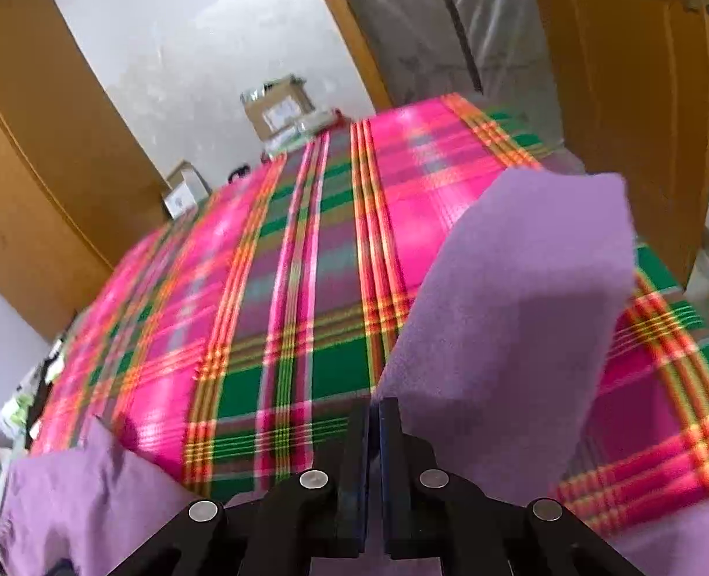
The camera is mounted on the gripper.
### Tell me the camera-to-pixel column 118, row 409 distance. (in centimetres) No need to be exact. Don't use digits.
Twenty-nine centimetres.

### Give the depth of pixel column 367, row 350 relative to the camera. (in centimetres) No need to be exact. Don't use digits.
Twenty-one centimetres.

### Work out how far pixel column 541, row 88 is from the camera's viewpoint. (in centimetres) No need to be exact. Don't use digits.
One hundred thirty-six centimetres.

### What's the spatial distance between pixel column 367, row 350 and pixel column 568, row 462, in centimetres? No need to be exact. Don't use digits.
Thirteen centimetres.

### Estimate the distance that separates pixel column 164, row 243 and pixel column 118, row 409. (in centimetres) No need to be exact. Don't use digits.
Thirty-five centimetres.

